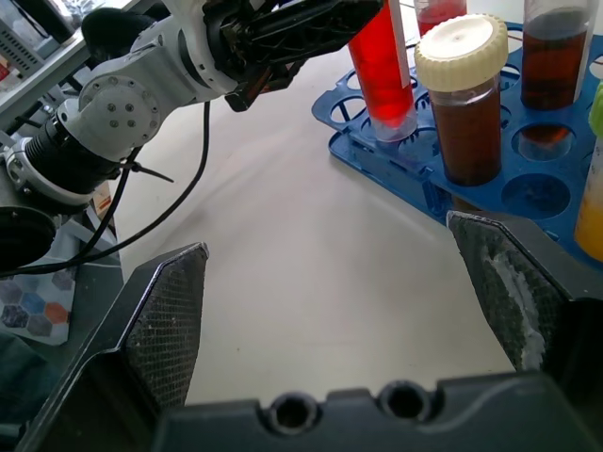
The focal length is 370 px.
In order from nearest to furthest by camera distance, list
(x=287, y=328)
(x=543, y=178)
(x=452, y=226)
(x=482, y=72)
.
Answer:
(x=452, y=226) < (x=482, y=72) < (x=543, y=178) < (x=287, y=328)

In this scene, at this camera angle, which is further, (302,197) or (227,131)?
(227,131)

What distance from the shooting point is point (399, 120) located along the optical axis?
229 millimetres

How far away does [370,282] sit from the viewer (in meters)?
0.237

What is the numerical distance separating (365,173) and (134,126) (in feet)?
0.549

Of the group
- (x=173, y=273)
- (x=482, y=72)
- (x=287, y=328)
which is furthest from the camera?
(x=287, y=328)

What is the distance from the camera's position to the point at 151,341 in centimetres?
6.6

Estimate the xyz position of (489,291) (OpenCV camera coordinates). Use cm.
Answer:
(4.2, 1.4, 8.2)

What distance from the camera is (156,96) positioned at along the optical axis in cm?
23.7

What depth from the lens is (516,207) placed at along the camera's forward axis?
193mm

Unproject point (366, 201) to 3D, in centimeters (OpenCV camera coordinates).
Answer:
(5.0, -1.9, 27.8)

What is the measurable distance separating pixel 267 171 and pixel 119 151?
129 mm

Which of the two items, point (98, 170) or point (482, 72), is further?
point (98, 170)

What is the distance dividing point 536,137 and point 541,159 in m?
0.015

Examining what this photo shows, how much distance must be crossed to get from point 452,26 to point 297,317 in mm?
180

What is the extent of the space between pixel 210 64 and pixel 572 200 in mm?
200

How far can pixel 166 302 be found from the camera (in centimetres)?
7.4

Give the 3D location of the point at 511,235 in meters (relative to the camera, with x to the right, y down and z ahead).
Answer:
(0.042, 0.002, 0.072)

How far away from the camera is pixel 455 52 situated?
0.143 meters

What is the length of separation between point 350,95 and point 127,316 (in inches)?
9.49

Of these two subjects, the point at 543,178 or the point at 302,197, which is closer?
the point at 543,178

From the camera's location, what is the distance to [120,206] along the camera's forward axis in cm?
39.5

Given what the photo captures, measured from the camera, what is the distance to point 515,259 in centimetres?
7.0
